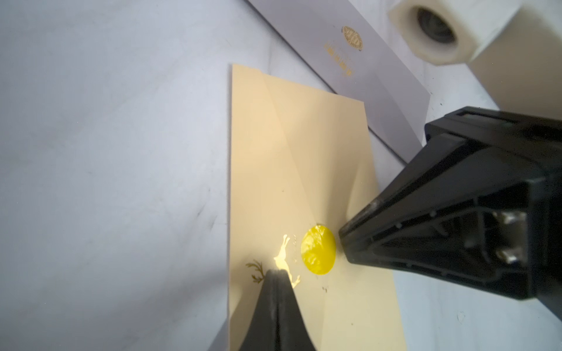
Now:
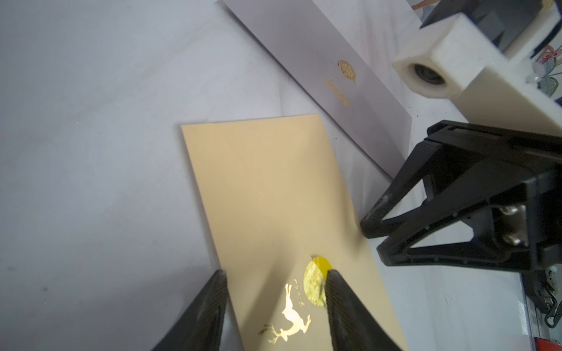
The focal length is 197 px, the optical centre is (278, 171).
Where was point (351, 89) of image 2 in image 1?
[357, 60]
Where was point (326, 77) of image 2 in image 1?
[328, 44]
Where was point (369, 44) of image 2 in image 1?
[385, 16]
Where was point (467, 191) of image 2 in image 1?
moved
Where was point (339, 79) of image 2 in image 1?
[343, 48]
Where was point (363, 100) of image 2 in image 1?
[372, 73]
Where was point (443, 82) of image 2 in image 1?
moved
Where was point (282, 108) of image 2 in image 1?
[270, 69]
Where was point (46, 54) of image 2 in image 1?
out of view
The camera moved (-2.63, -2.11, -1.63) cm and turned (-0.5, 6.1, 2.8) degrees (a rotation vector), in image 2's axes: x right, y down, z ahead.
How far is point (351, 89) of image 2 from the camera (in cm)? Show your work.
Same point in image 1: (357, 60)
Lens distortion: small, but non-square pixels can throw off triangulation
Estimated depth ≈ 20.1 cm
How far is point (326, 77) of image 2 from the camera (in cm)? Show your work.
Same point in image 1: (328, 44)
Lens distortion: small, but non-square pixels can throw off triangulation
Estimated depth ≈ 18.6 cm
